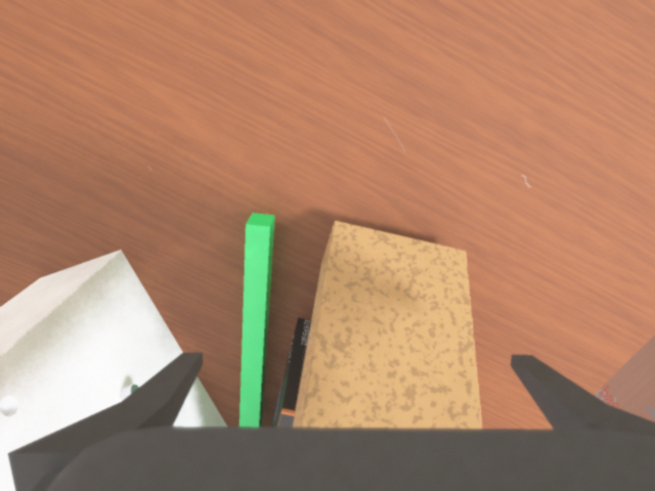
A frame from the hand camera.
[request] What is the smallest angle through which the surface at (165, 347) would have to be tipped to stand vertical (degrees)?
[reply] roughly 0°
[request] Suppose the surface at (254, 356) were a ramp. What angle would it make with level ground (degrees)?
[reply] roughly 0°
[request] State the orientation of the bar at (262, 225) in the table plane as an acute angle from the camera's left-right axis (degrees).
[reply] roughly 84°
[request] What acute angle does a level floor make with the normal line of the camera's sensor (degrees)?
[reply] roughly 66°
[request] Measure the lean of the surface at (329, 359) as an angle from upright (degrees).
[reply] roughly 27°
